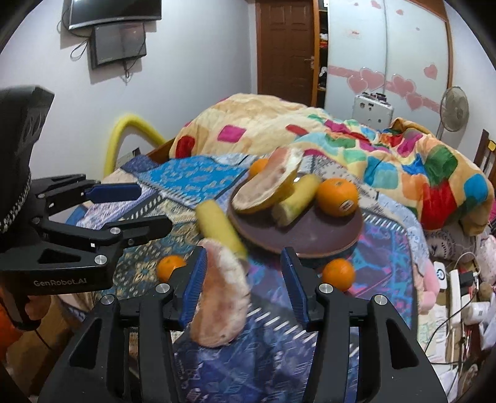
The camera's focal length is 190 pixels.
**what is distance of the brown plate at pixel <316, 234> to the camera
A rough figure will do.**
~24 centimeters

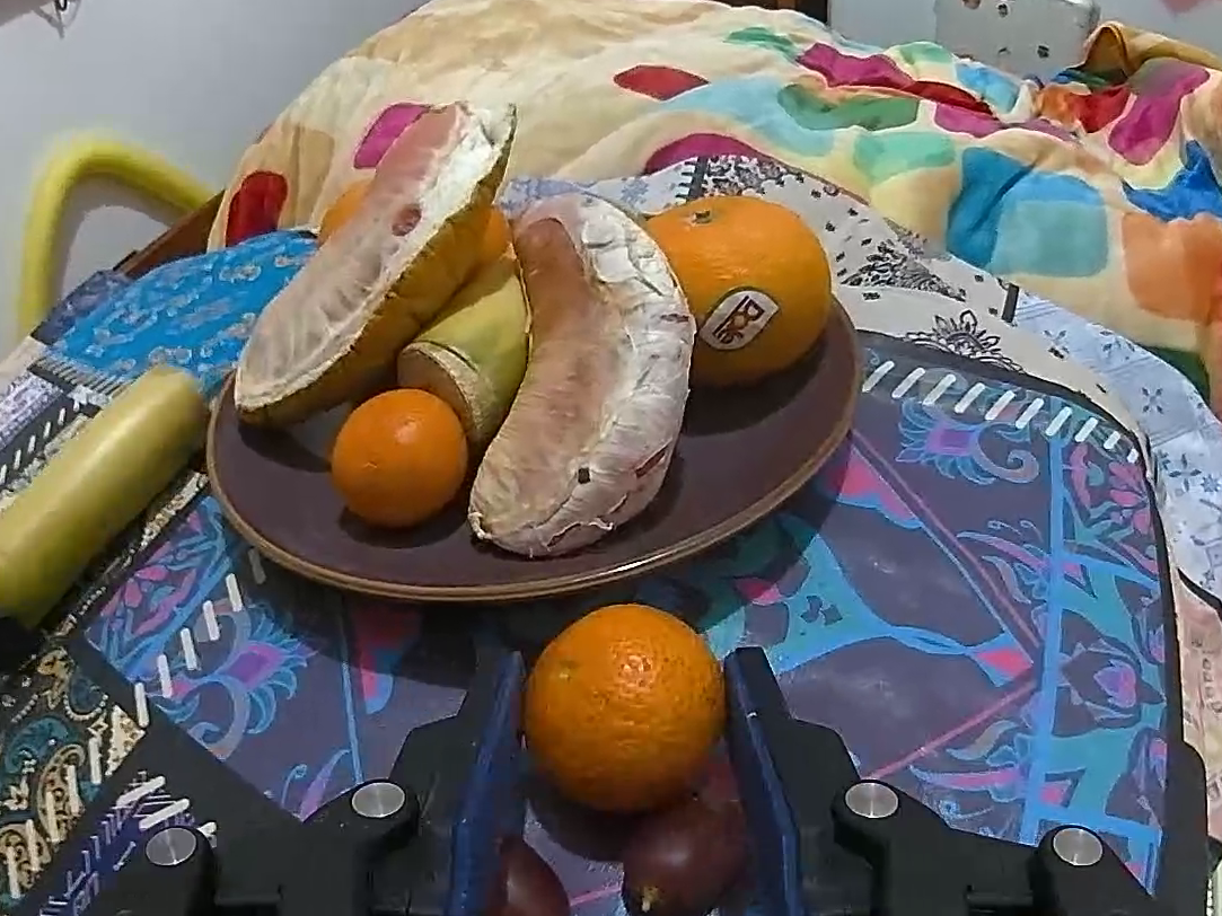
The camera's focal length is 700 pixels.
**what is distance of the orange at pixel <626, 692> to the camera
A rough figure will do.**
~11 centimeters

